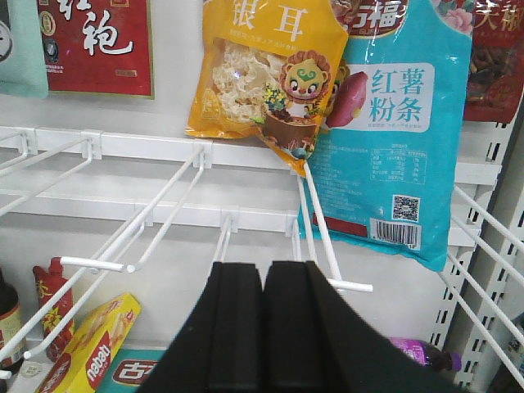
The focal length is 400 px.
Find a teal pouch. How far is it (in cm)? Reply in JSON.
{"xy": [392, 123], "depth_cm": 43.8}
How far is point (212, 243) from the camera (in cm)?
62.5
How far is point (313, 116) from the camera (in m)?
0.463
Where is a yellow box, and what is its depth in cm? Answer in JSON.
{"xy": [91, 348], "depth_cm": 55.6}
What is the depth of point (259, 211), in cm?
58.0
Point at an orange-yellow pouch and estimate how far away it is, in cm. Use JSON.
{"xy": [270, 74], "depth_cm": 45.1}
